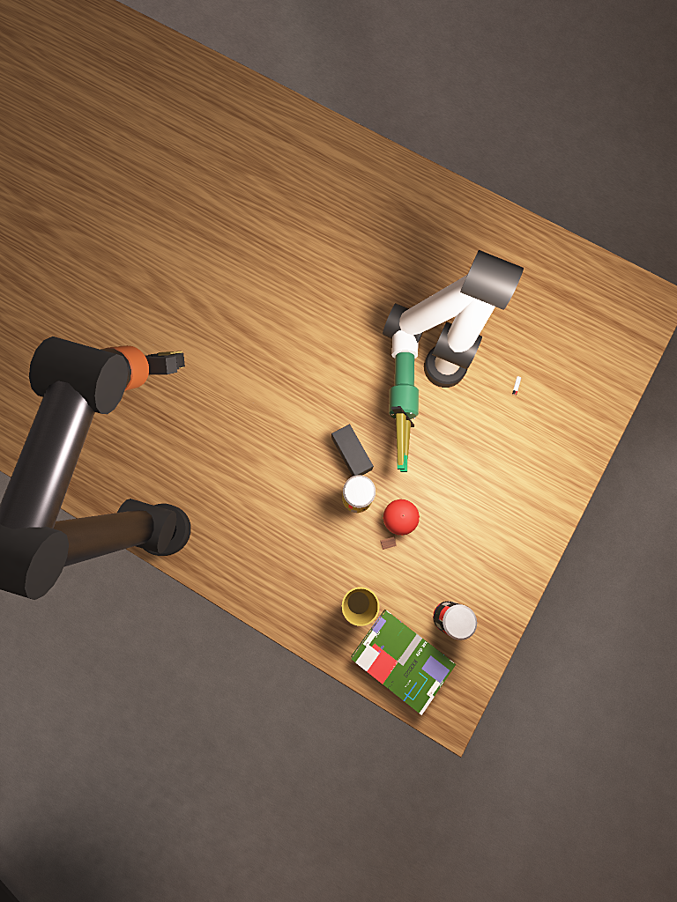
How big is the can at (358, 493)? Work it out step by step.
True span ≈ 7.2 cm
Opposite edges: (358, 476), (358, 512)
Span in pixels = 512 - 476 = 36 px
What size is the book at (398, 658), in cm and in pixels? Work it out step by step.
True span ≈ 18.0 cm
Opposite edges: (366, 633), (438, 689)
Span in pixels = √((438 - 366)² + (689 - 633)²) = 91 px
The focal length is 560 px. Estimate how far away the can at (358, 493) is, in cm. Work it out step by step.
Depth = focal length × true span / span in pixels = 560 × 7.2 / 36 = 112.0 cm
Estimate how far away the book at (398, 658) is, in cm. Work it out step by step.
Depth = focal length × true span / span in pixels = 560 × 18.0 / 91 = 110.8 cm
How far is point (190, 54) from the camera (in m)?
1.48
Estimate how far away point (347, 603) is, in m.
1.20
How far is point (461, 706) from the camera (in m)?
1.17
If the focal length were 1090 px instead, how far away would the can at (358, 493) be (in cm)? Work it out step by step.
Depth = focal length × true span / span in pixels = 1090 × 7.2 / 36 = 218.0 cm
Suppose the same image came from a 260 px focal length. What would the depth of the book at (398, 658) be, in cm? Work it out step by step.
Depth = focal length × true span / span in pixels = 260 × 18.0 / 91 = 51.4 cm
